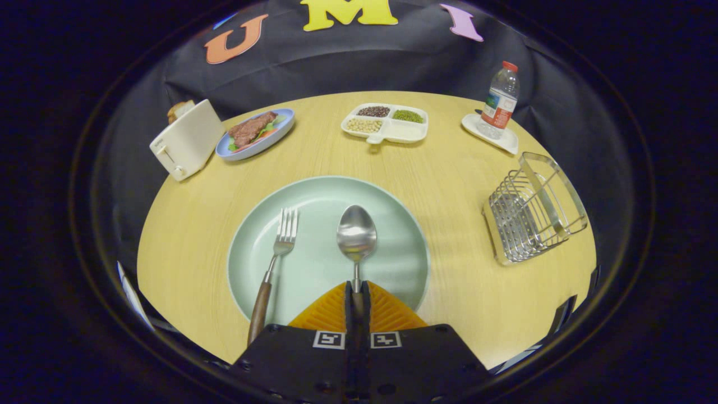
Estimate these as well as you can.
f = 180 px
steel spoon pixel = (356, 235)
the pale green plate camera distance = 7.4 in
